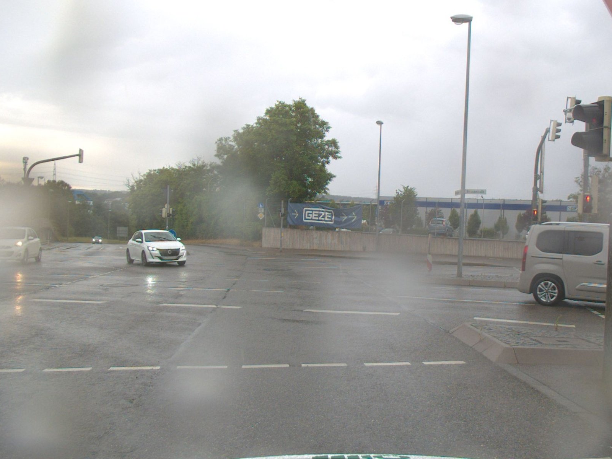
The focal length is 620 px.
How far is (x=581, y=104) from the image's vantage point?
6.32m

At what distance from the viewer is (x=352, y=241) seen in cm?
4105

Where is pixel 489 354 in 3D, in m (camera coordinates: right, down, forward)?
(2.24, 1.45, 7.47)

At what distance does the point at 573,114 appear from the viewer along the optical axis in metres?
6.43

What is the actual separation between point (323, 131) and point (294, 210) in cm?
1178

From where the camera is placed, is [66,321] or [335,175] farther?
[335,175]

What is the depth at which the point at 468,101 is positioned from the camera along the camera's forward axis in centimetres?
1964

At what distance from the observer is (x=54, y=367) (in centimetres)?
695

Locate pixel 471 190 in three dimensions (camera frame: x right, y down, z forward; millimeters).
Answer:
(5327, -1205, 19654)

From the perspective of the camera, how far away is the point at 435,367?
22.2ft

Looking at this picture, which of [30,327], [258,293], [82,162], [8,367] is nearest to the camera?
[8,367]

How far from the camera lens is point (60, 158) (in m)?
42.0

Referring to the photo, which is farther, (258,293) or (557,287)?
(258,293)

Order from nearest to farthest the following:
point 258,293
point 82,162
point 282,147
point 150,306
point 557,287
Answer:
point 150,306, point 557,287, point 258,293, point 82,162, point 282,147

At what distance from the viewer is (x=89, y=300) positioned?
13.4 metres

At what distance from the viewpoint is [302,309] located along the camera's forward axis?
11.8m

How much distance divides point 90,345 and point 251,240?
4654 centimetres

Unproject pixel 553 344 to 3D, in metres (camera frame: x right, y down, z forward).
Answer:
(3.08, 1.37, 7.61)

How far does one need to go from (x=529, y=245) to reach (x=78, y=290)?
36.1ft

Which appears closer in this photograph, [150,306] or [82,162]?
[150,306]

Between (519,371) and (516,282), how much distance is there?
25.0 ft

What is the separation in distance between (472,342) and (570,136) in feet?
9.90

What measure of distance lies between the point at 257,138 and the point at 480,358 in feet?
143
